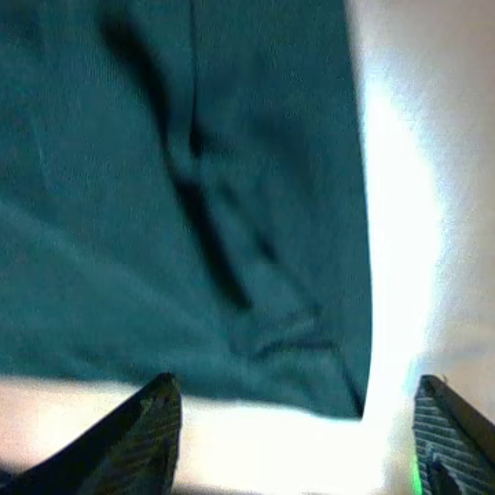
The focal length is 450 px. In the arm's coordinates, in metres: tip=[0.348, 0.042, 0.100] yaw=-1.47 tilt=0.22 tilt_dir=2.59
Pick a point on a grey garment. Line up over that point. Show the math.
Grey garment: pixel (114, 211)
Going straight down, the gripper lands at: (337, 175)
Error right in the image: about -0.109 m
Error up in the image: about -0.028 m
Image right, in the arm's axes = (cos(yaw), sin(yaw)) = (cos(-1.47), sin(-1.47)) = (0.101, -0.995)
Image up, in the arm's axes = (-sin(yaw), cos(yaw)) = (0.995, 0.101)
Move = error right * image right + error up * image up = -0.109 * (0.101, -0.995) + (-0.028) * (0.995, 0.101) = (-0.039, 0.106) m
Target = tip + move = (0.348, 0.042) + (-0.039, 0.106) = (0.309, 0.148) m
Distance to move = sqrt((-0.039)^2 + 0.106^2) = 0.113 m
Lined up already (within 0.02 m)? 0.113 >= 0.02, so no
